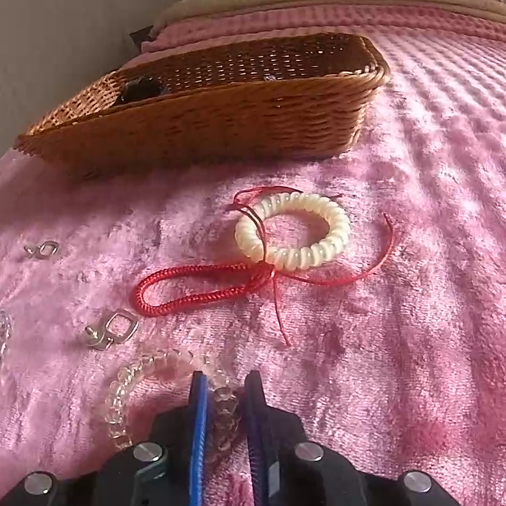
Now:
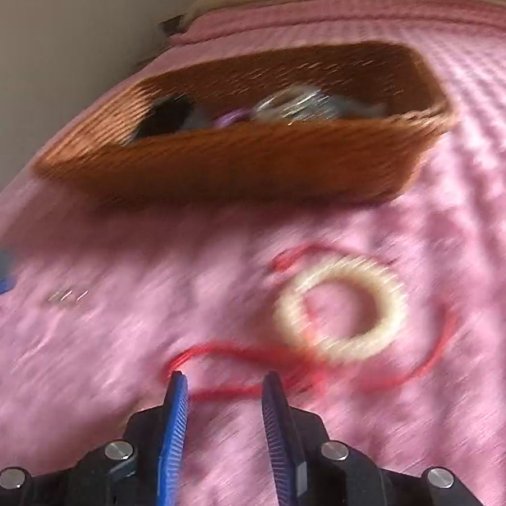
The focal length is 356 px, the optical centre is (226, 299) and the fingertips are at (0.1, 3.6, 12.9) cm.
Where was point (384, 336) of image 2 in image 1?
[333, 249]
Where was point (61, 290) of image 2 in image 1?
[36, 246]
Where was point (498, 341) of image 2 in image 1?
[441, 250]
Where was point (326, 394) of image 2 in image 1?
[283, 295]
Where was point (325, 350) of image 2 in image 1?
[279, 257]
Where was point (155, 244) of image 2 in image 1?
[124, 202]
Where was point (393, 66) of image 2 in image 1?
[342, 52]
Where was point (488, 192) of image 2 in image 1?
[428, 147]
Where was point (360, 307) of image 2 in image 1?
[311, 229]
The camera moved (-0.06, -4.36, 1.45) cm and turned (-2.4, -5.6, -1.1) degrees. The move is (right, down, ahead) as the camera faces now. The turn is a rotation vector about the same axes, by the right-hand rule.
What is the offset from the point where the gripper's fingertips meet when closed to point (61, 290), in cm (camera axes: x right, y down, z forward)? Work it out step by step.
Same point in image 1: (36, 246)
Lens distortion: too large to triangulate
Depth: about 22.1 cm
Right of the camera: about -11.1 cm
Down from the camera: about -0.6 cm
Offset = (right, down, depth) - fingertips = (-11.1, -0.6, 22.1) - (0.1, 3.6, 12.9) = (-11.2, -4.2, 9.2) cm
Between the fingers? no
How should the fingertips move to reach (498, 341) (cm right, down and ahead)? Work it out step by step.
Same point in image 1: (441, 250)
Lens distortion: too large to triangulate
Depth: about 11.5 cm
Right of the camera: about 11.3 cm
Down from the camera: about 1.7 cm
Offset = (right, down, depth) - fingertips = (11.3, 1.7, 11.5) - (0.1, 3.6, 12.9) = (11.2, -1.9, -1.4) cm
Between the fingers? no
